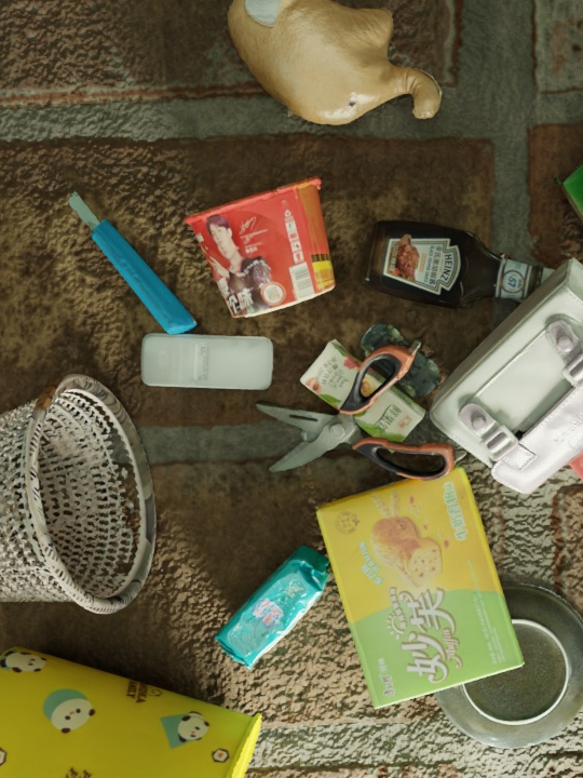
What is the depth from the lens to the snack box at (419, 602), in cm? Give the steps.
Edge pixels: (388, 483), (449, 687)
Actual size across the line of sight ~ 21.6 cm
Size in pixels = sqrt((449 - 388)**2 + (687 - 483)**2) = 213 px
Focal length ~ 990 px
Distance = focal length * actual size / size in pixels = 990 * 21.6 / 213 = 100.4 cm
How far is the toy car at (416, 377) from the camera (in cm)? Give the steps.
Edge pixels: (366, 330), (434, 390)
Actual size across the line of sight ~ 9.3 cm
Size in pixels = sqrt((434 - 366)**2 + (390 - 330)**2) = 91 px
Distance = focal length * actual size / size in pixels = 990 * 9.3 / 91 = 101.2 cm
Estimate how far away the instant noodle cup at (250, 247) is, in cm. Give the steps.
Edge pixels: (185, 221), (321, 180)
Actual size across the line of sight ~ 13.9 cm
Size in pixels = sqrt((321 - 185)**2 + (221 - 180)**2) = 142 px
Distance = focal length * actual size / size in pixels = 990 * 13.9 / 142 = 96.9 cm
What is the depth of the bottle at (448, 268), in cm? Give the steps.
Edge pixels: (372, 242), (551, 275)
Actual size across the line of sight ~ 18.3 cm
Size in pixels = sqrt((551 - 372)**2 + (275 - 242)**2) = 182 px
Distance = focal length * actual size / size in pixels = 990 * 18.3 / 182 = 99.5 cm
